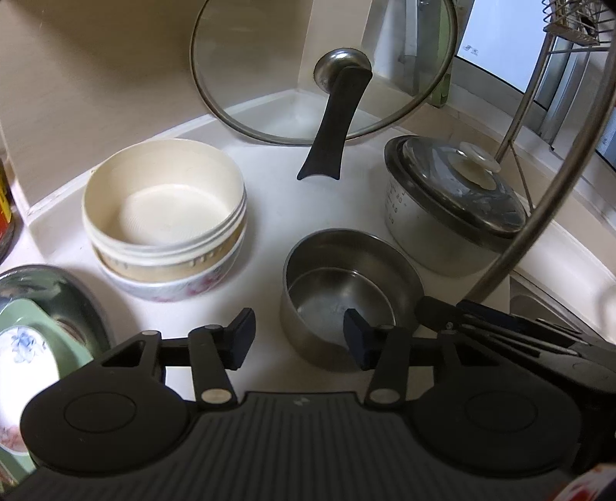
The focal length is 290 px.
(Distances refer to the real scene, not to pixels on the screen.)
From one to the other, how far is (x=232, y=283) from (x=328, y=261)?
0.276ft

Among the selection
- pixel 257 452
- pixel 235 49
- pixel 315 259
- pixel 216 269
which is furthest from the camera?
pixel 235 49

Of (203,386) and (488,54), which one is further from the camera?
(488,54)

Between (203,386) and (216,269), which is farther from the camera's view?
(216,269)

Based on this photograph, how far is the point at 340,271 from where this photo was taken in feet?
0.842

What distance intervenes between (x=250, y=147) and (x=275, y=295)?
248 mm

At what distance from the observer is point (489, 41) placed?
0.365 metres

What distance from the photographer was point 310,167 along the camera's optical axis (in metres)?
0.353

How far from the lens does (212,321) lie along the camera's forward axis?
209 millimetres

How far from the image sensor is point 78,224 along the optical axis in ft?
0.721

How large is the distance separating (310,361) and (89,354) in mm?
162

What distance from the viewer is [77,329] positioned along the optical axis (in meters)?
0.154

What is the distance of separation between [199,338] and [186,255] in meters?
0.072

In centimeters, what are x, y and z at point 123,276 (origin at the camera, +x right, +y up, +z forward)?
(-10.7, -2.0, 14.9)

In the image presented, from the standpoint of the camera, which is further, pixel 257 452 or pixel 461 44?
pixel 461 44

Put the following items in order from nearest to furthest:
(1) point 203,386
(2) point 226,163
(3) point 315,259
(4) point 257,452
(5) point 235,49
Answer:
(4) point 257,452 < (1) point 203,386 < (2) point 226,163 < (3) point 315,259 < (5) point 235,49

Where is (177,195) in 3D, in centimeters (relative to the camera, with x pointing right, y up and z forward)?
(-10.6, 4.1, 23.0)

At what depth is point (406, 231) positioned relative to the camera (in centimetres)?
28.3

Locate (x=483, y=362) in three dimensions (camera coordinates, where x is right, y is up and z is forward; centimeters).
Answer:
(5.8, -3.8, 7.2)

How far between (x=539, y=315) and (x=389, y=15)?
1.839 feet

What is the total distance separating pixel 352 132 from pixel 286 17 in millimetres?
217

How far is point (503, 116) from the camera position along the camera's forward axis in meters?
0.390

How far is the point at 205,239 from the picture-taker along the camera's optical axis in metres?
0.154
